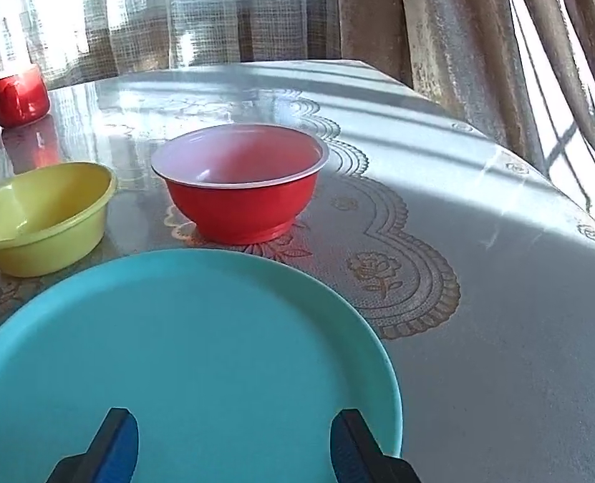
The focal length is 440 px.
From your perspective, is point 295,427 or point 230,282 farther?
point 230,282

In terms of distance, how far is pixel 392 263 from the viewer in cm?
27.4

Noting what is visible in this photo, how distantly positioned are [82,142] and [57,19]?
74.1 centimetres

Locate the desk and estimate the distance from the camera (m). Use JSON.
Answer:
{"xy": [566, 337], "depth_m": 0.223}

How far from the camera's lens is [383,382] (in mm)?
180

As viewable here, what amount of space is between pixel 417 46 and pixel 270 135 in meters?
0.761

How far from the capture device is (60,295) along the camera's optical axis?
0.222m

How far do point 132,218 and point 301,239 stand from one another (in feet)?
0.425

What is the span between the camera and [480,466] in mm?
157

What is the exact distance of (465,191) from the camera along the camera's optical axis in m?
0.370

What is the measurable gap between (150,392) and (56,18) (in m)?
1.127

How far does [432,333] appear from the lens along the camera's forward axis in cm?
22.4

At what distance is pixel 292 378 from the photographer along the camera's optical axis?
192mm

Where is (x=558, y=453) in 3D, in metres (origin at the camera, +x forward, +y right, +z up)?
(0.160, 0.125, -0.091)

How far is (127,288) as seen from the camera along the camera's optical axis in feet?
0.773

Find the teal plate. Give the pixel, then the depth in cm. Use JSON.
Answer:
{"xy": [186, 408], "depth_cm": 17.6}

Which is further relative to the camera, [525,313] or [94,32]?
[94,32]

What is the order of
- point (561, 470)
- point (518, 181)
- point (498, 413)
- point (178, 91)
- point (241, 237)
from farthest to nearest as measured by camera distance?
point (178, 91) → point (518, 181) → point (241, 237) → point (498, 413) → point (561, 470)

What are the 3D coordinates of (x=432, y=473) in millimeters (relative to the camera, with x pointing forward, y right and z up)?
(155, 58, -91)
